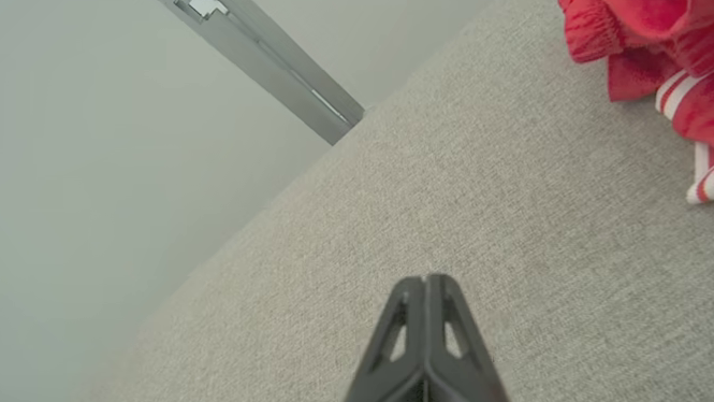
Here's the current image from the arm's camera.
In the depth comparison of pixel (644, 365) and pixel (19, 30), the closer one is pixel (644, 365).
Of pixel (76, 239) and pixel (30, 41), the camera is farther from pixel (76, 239).
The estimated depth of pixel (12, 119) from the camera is 686 millimeters.
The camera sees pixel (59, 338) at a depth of 889 millimeters.
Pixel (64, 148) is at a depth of 714 millimeters.
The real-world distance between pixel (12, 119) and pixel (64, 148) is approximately 64 millimeters.
